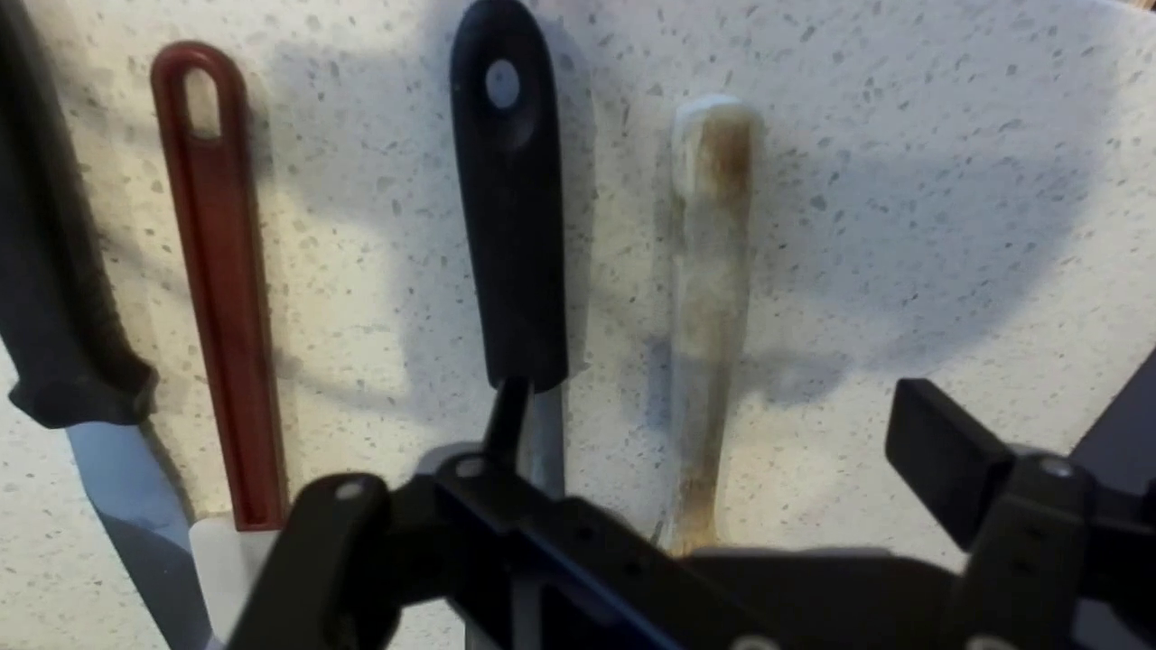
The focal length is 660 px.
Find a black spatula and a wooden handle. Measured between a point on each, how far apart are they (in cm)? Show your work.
Black spatula: pixel (511, 208), depth ≈ 17.6 cm
Wooden handle: pixel (713, 270), depth ≈ 20.3 cm
Offset across the image ≈ 6.0 cm
Depth offset = 20.3 - 17.6 = 2.7 cm
Distance = sqrt(offset across the image^2 + depth offset^2) = sqrt(6.0^2 + 2.7^2) = 6.6 cm
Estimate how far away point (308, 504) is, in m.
0.103
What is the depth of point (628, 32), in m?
0.176
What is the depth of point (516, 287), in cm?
19.0
